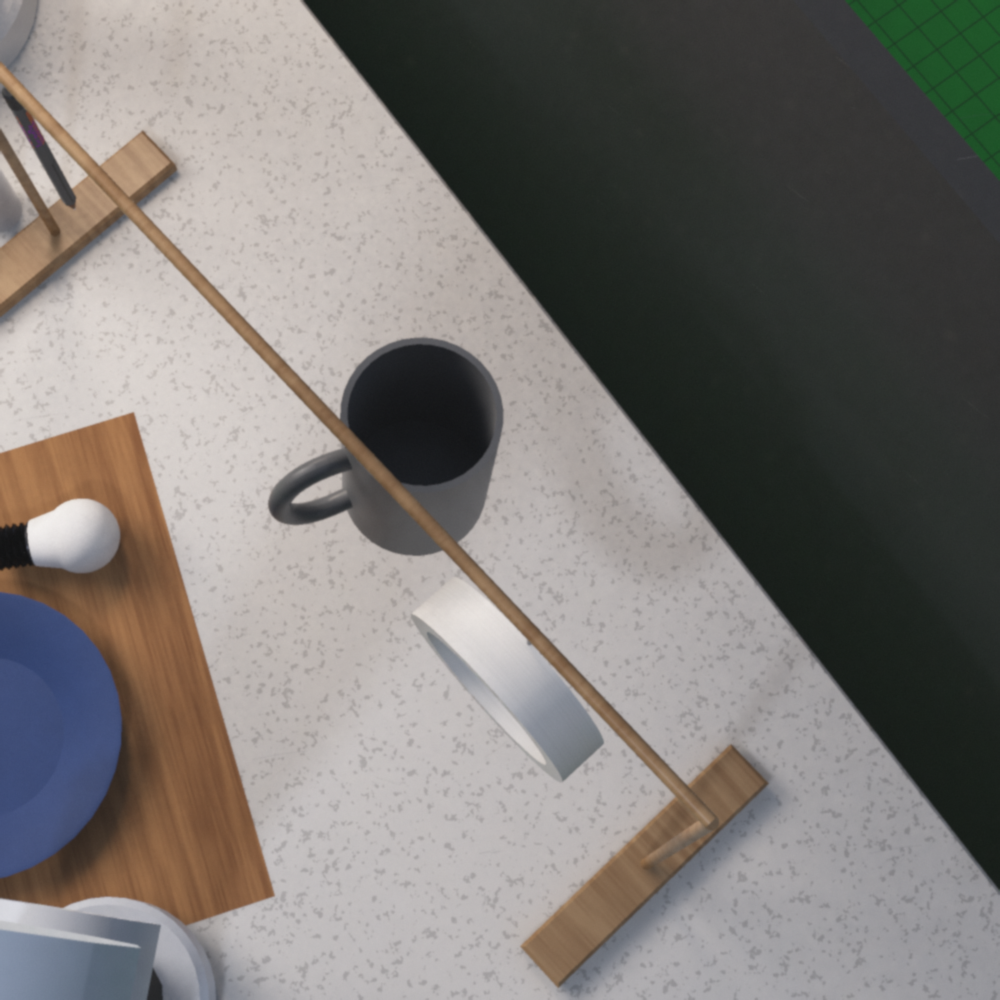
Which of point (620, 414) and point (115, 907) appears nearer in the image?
point (115, 907)

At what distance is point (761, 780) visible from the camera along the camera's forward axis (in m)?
1.039

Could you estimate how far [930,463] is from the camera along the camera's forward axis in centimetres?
112.7

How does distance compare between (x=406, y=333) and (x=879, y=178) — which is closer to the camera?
(x=879, y=178)

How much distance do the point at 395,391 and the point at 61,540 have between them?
0.941ft

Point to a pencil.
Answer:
(41, 149)

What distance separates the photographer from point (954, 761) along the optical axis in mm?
1477

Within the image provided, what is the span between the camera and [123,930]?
2.811ft

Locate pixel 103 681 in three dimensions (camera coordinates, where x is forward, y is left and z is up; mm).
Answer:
(1044, 219, -100)

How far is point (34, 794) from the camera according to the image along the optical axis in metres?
1.043

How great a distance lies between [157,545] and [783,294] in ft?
1.344

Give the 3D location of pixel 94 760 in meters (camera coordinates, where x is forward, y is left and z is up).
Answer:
(1.038, 0.223, -0.143)

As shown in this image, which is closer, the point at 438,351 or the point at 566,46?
the point at 438,351

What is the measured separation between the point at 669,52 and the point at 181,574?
0.408 meters

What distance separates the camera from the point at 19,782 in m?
1.045

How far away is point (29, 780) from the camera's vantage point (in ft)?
3.429

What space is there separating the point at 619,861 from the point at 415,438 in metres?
0.286

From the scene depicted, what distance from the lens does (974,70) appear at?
6.070ft
